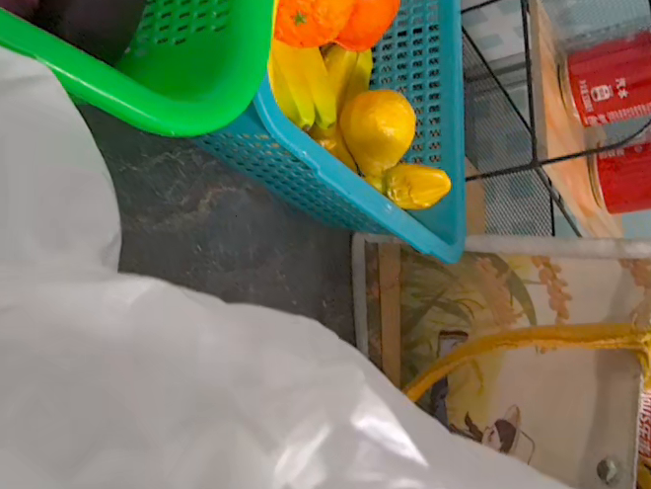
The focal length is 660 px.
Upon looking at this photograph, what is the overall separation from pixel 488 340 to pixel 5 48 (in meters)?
0.358

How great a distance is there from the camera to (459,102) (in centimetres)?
54.2

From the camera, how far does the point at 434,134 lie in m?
0.541

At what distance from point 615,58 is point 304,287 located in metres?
0.313

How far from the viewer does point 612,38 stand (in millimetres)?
572

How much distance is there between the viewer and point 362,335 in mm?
569

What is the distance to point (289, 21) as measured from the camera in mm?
407

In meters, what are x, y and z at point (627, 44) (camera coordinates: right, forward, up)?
(0.246, 0.555, 0.156)

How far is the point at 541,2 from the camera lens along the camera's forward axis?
565 millimetres

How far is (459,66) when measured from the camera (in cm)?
55.3

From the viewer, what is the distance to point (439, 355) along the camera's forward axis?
1.701 feet

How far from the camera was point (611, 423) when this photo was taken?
0.415m

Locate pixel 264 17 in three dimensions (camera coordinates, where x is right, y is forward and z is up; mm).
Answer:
(-30, 305, 102)

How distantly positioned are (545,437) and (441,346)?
10.3cm

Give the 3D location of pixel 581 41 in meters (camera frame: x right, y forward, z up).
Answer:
(0.222, 0.586, 0.168)
